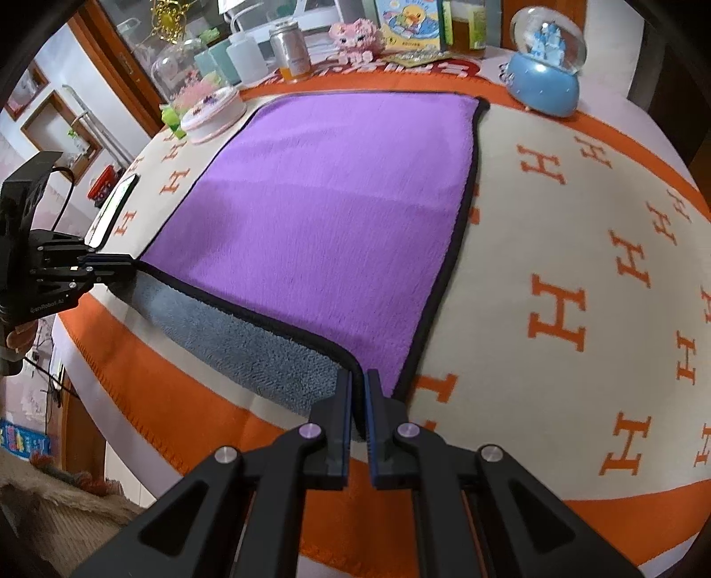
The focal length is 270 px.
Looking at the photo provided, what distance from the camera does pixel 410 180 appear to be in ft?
0.632

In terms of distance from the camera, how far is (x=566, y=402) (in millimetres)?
121

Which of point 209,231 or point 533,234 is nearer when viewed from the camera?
point 533,234

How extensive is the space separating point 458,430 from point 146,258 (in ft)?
1.073

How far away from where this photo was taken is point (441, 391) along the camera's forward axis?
0.466 feet

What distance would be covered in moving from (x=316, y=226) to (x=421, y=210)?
7.7cm

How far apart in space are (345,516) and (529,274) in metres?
0.191

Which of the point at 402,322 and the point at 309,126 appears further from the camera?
the point at 309,126

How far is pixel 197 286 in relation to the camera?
0.197 meters

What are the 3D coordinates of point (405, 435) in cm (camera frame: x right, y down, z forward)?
(1.4, 3.7, 7.1)

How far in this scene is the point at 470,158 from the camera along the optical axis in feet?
0.620

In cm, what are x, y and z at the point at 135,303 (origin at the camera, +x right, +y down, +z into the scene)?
(-20.3, -0.1, 18.8)

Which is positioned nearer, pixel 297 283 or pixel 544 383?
pixel 544 383

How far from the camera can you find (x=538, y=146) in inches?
7.65

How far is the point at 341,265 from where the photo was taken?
0.582 feet

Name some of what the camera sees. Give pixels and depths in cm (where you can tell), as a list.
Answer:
- picture book (406, 22)
- metal tin (290, 46)
- blue snow globe (545, 78)
- grey underside (248, 338): 15.0 cm

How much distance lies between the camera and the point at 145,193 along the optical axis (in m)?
0.301

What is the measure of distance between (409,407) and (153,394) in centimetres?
20.5
